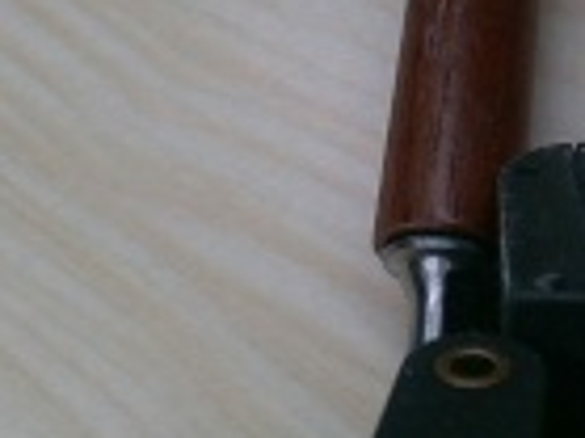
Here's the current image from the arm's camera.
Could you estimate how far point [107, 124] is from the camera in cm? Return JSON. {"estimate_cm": 14.1}
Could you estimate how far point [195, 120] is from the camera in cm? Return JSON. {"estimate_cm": 13.8}
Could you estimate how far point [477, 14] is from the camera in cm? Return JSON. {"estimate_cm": 10.0}
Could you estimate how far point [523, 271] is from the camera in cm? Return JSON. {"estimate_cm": 7.5}
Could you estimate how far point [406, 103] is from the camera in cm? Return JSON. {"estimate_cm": 9.7}
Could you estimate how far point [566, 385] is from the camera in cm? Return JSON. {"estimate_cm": 7.2}
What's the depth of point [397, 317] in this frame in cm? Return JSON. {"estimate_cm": 11.7}
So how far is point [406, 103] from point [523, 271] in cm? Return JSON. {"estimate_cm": 2.9}
